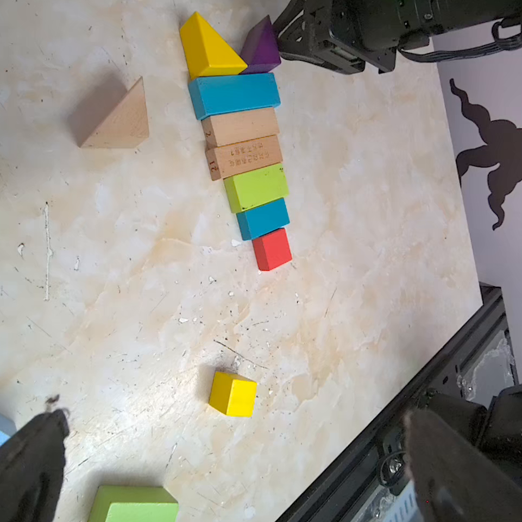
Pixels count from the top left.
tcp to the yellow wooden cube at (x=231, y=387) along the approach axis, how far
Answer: 13.6 centimeters
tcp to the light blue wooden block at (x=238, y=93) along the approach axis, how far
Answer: 27.0 centimeters
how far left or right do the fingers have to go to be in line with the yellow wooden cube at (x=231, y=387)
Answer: right 0.2 centimeters
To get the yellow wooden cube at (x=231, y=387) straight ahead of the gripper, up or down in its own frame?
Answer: down
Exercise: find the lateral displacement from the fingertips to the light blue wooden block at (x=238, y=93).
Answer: right 0.9 centimeters
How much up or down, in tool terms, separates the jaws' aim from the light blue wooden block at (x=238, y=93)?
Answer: up 4.3 centimeters
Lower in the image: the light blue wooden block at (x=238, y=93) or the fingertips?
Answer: the fingertips
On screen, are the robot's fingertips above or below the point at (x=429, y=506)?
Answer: above
